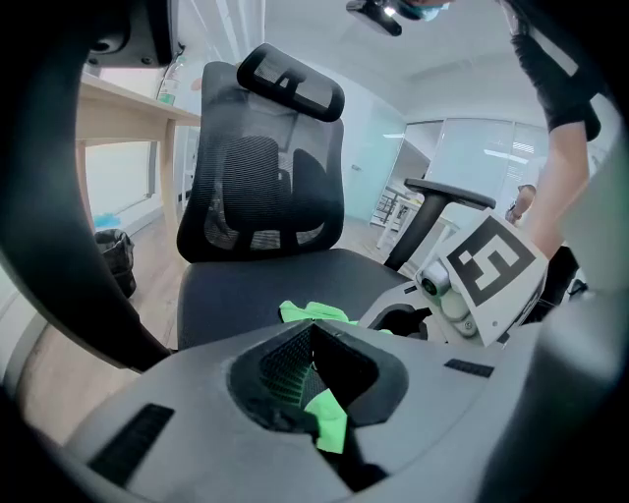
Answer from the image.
### Check which of the surface at (374, 208) and the seat at (246, 286) is farther from the camera.
surface at (374, 208)

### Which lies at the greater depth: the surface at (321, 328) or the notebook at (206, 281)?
Not in the image.

### What's the camera depth reading for the surface at (397, 163) (centimetres)?
259.9

### Let me know the depth of the surface at (378, 284). Use centimetres.
32.1

